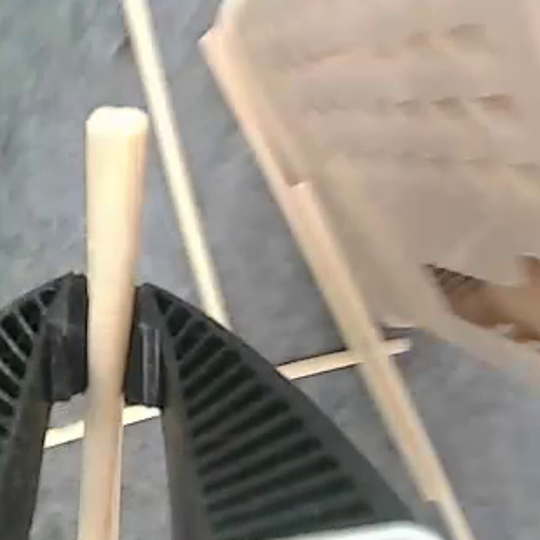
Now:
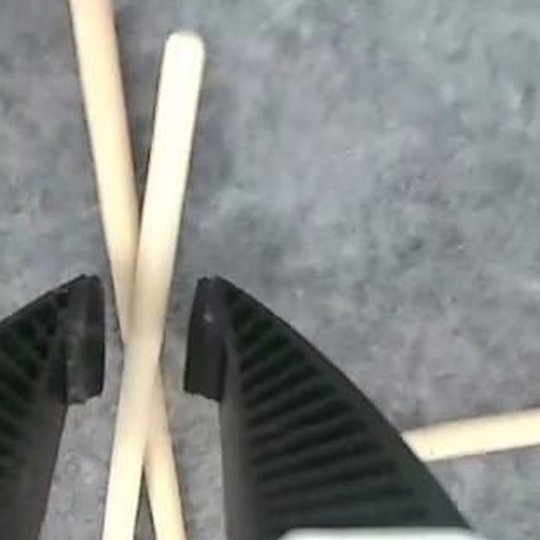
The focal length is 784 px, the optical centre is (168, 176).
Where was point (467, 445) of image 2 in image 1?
out of view
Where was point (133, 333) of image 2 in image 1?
out of view
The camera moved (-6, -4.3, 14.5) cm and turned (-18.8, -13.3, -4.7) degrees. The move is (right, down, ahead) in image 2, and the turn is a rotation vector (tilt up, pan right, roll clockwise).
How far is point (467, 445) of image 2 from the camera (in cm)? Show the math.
Match in image 1: out of view, so can't triangulate
Depth by eye ~ 14.3 cm
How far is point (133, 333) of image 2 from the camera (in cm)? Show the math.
Match in image 1: out of view, so can't triangulate
Depth by eye ~ 13.0 cm
